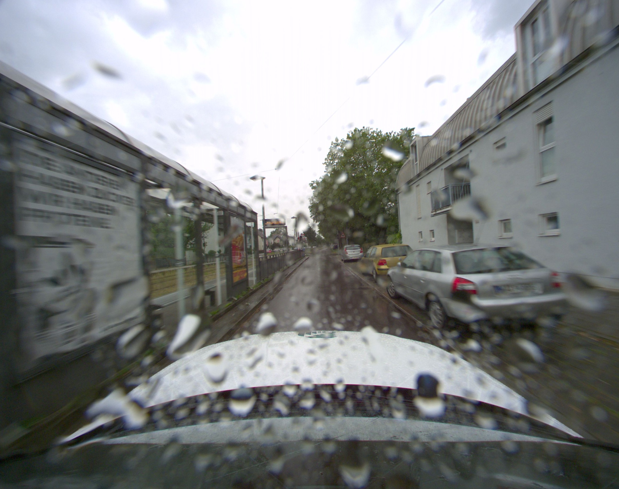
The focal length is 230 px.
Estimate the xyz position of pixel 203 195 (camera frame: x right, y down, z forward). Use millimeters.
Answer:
(-2141, -916, 4488)

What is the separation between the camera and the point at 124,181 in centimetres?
271

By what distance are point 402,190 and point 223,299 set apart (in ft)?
56.5

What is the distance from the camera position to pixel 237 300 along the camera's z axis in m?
5.82

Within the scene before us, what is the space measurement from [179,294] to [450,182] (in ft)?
44.1

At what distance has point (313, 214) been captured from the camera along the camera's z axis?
5621 cm

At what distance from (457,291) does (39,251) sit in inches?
1568

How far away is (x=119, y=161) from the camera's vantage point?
2.64 meters

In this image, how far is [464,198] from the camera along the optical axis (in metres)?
10.5

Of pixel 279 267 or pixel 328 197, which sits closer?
pixel 279 267

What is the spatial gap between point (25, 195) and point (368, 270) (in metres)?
37.5

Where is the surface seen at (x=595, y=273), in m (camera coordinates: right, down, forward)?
(7.05, 0.76, 5.79)

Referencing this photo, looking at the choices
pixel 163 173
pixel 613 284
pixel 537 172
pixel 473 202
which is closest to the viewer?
pixel 163 173

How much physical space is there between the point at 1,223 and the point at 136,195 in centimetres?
3522

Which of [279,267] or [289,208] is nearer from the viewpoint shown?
[279,267]

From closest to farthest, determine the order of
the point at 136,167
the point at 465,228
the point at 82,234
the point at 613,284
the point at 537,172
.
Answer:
the point at 136,167
the point at 613,284
the point at 537,172
the point at 465,228
the point at 82,234

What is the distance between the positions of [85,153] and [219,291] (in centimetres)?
343

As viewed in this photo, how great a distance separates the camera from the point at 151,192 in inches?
113

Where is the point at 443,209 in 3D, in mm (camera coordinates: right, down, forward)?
(6245, -1600, 11150)

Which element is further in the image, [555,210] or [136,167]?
[555,210]

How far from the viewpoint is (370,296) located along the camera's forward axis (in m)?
8.47

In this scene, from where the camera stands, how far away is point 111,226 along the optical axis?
87.0ft

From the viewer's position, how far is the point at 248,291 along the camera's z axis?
6850 millimetres
